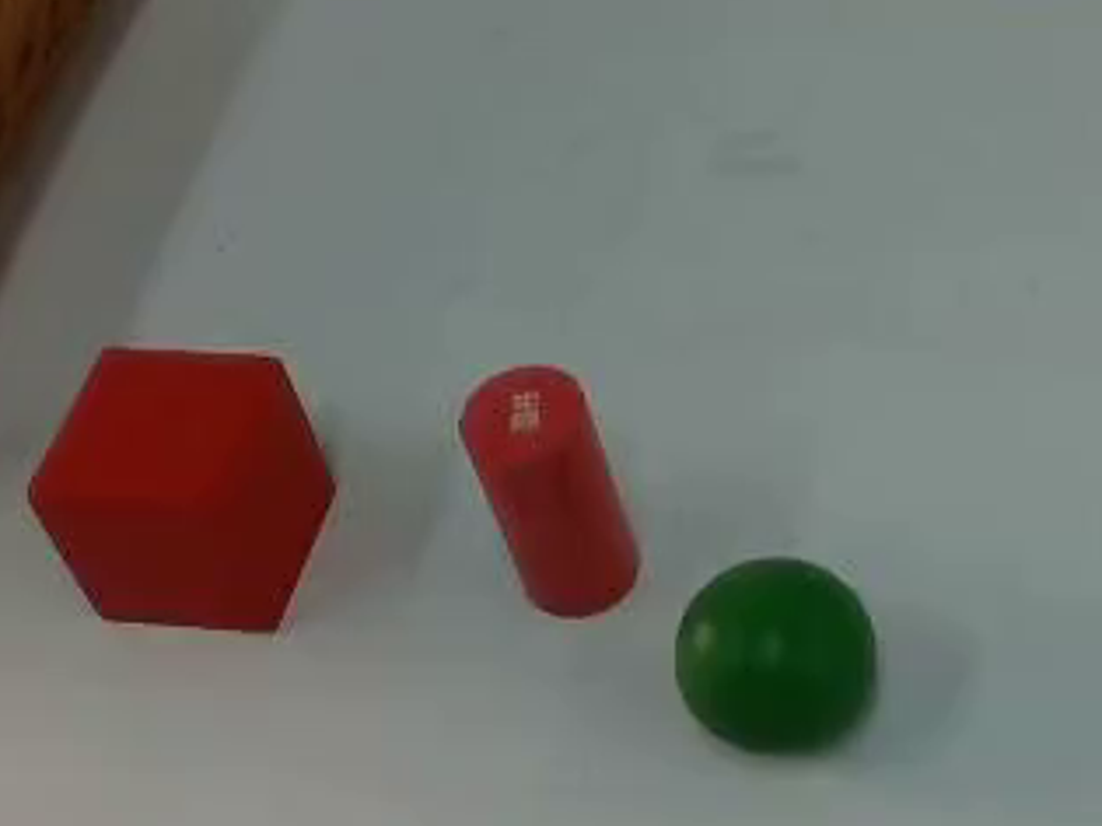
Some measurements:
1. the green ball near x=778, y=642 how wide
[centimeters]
4.2 centimeters.
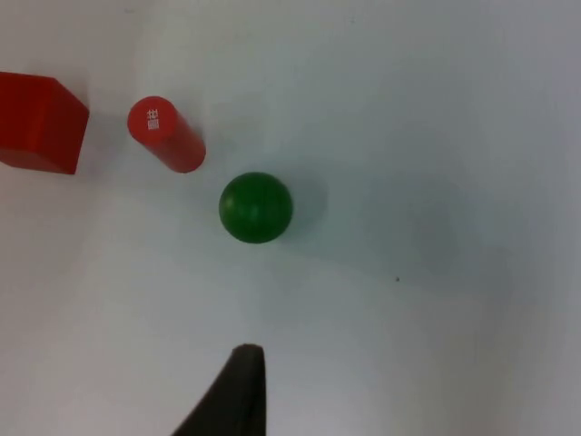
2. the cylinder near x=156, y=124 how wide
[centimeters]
2.7 centimeters.
